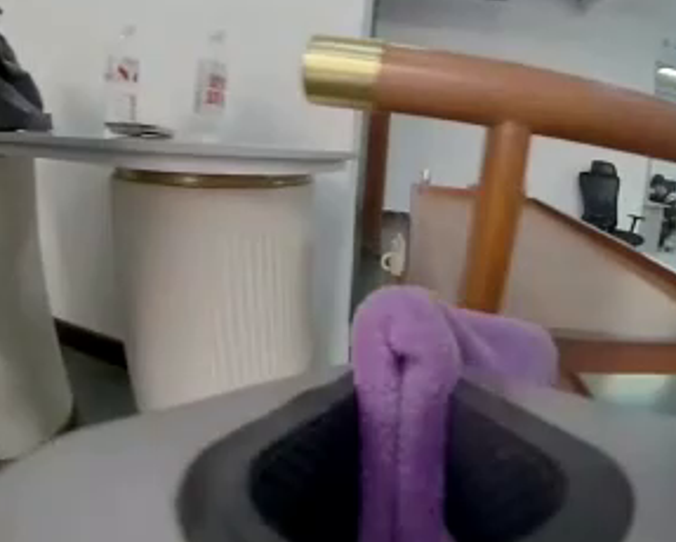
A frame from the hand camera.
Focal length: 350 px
Q1. At what distance from the camera does the surface at (634, 8) appear? Measure in feet.
A1. approx. 7.1 ft

Q2. For this image, determine the depth of the surface at (387, 10). Measure in feet.
A2. approx. 9.4 ft

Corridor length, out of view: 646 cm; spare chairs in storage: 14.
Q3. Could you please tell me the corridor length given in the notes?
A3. 646 cm

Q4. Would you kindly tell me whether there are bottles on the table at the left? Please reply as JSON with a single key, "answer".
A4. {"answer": "yes"}

Q5. Is it the surface at (359, 265) or the point near (580, 102) that's closer to the camera?
A5. the point near (580, 102)

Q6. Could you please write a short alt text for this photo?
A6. A gripper's view of a soft fabric item, with wooden furniture and a table holding two bottles behind it.

Q7. Which is at a greater distance from the camera, the surface at (533, 173) or the surface at (288, 253)?
A7. the surface at (533, 173)

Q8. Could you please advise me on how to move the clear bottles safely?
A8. Please grip each bottle gently around its middle and keep it upright as you lift it.

